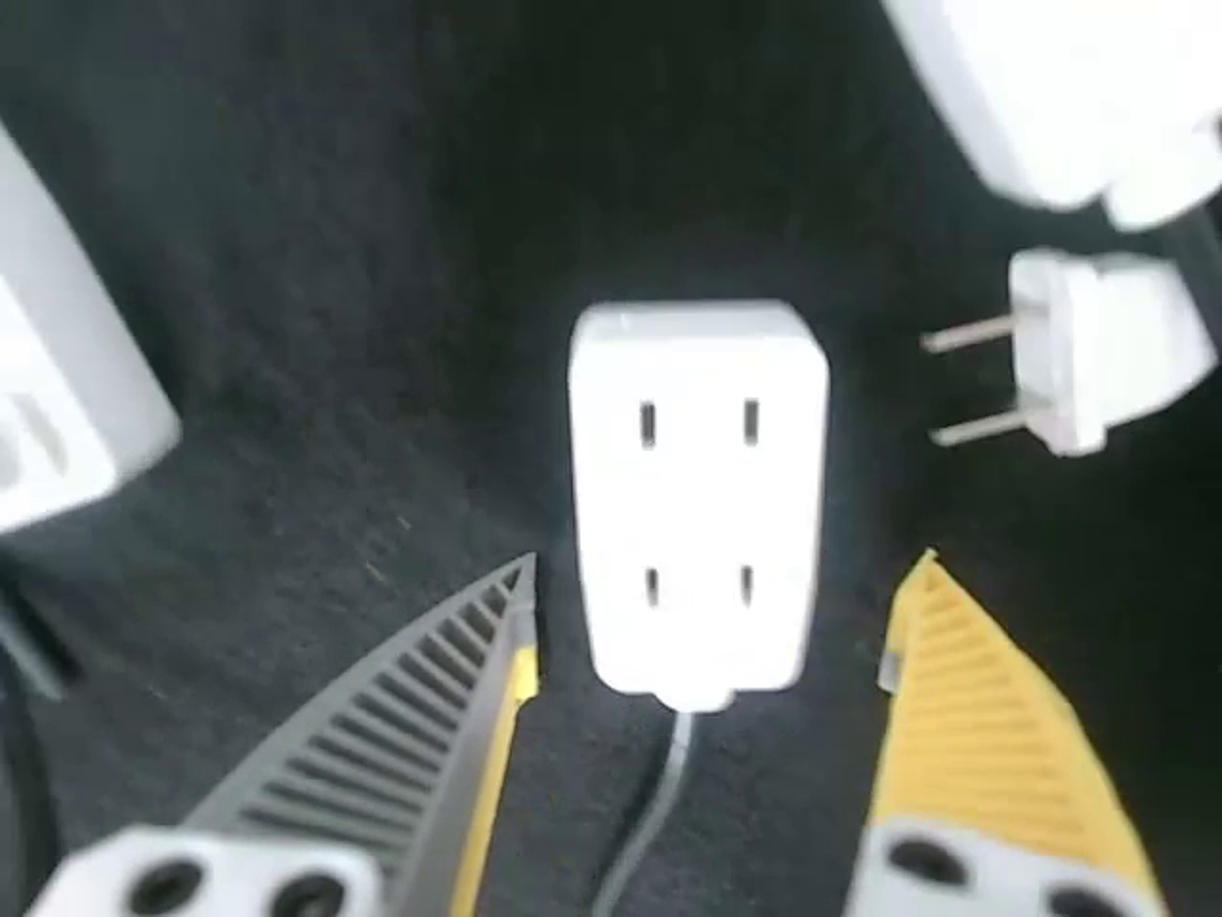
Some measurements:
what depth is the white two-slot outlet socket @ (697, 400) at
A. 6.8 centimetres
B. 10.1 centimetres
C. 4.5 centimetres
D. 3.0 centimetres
B. 10.1 centimetres

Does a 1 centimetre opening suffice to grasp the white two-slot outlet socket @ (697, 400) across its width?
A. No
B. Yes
A. No

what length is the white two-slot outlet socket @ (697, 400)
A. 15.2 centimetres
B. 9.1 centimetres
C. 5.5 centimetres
C. 5.5 centimetres

